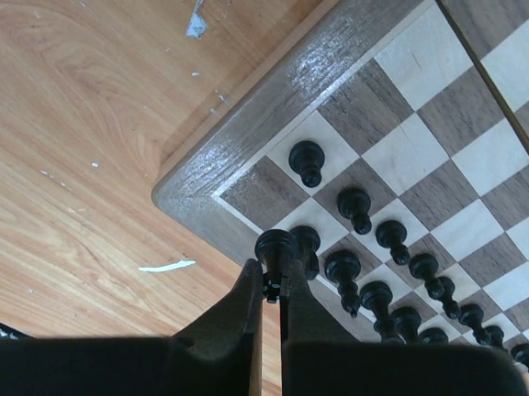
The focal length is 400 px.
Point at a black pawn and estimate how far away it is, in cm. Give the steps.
Pixel: (306, 156)
Endpoints: (296, 172), (322, 152)
Size in the image = √((322 - 296)² + (172 - 152)²) = 33 px
Actual size ≈ 1.5 cm
Depth = focal length × actual size / size in the image = 400 × 1.5 / 33 = 18.2 cm
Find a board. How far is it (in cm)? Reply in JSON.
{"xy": [400, 115], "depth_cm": 16.8}
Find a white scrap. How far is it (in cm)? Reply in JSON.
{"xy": [181, 263], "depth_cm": 23.8}
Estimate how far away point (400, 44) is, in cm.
15.1
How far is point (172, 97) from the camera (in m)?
0.182
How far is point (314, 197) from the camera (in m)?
0.188
